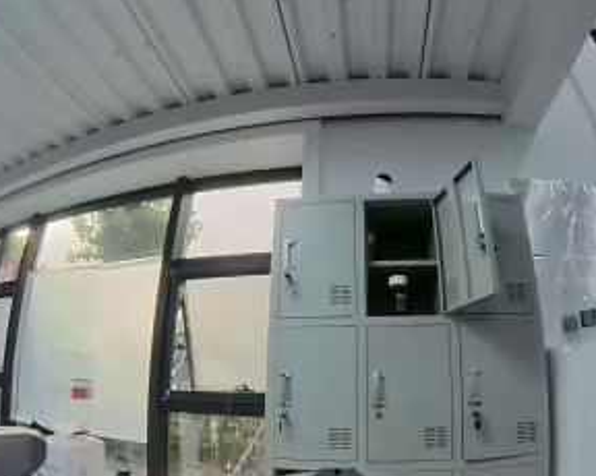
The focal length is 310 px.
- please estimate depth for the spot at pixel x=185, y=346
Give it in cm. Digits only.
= 176.7
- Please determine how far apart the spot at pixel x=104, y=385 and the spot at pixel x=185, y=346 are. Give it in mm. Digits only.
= 665
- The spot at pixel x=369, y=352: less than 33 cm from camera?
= No.
